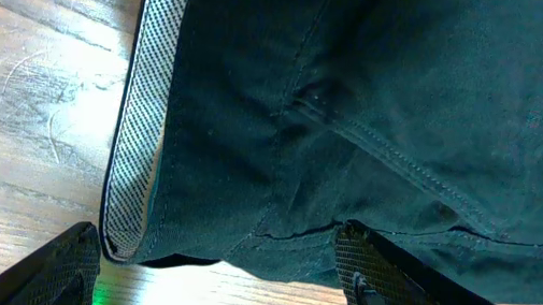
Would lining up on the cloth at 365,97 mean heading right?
Yep
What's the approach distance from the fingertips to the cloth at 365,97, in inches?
2.4
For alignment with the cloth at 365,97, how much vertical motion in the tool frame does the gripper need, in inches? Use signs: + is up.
0.7
